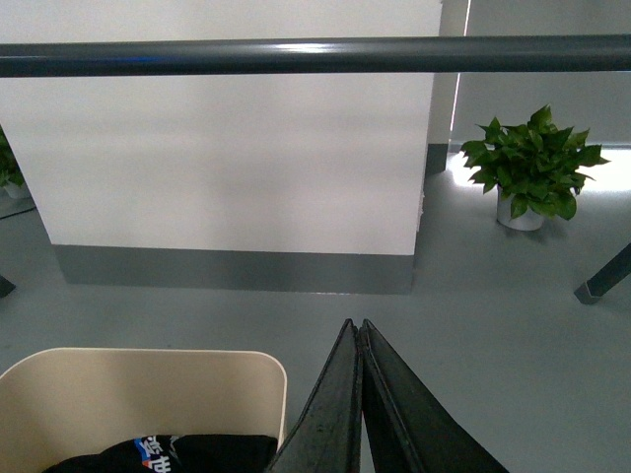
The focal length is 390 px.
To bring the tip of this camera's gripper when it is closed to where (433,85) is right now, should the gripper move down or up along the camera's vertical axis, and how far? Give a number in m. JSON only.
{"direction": "up", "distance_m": 0.311}

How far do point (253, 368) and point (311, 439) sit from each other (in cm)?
49.2

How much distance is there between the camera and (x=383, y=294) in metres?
0.988

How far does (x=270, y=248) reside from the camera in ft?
3.050

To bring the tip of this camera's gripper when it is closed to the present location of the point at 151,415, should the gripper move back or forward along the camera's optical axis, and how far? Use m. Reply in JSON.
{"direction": "forward", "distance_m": 0.483}

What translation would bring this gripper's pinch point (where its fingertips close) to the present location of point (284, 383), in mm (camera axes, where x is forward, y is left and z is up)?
(377, 46, -151)

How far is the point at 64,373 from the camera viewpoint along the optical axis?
0.535 meters

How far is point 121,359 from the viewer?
1.735ft

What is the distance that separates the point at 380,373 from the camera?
0.256ft

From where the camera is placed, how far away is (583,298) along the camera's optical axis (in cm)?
95.3

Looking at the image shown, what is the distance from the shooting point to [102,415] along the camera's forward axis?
22.79 inches

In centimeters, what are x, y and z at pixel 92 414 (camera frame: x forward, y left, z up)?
(57.4, 33.0, -25.6)

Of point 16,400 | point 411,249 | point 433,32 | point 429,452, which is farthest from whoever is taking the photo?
point 411,249

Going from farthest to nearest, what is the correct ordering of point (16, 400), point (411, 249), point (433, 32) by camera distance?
point (411, 249)
point (433, 32)
point (16, 400)

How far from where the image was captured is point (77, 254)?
0.971 meters

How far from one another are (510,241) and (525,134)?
33.3cm

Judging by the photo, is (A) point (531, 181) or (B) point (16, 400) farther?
(A) point (531, 181)

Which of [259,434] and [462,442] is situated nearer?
[462,442]

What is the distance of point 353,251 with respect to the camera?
92.6cm

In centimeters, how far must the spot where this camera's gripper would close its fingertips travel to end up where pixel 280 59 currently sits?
24.4

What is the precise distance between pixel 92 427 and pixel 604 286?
1065 mm

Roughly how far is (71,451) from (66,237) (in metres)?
0.548

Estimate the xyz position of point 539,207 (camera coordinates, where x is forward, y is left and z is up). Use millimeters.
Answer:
(1122, -645, 98)

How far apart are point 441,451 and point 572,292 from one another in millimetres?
1120

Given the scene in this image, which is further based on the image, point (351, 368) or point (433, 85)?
point (433, 85)

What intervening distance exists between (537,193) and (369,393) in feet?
4.021

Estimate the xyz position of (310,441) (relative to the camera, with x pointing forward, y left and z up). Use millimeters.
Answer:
(62, 1, -32)
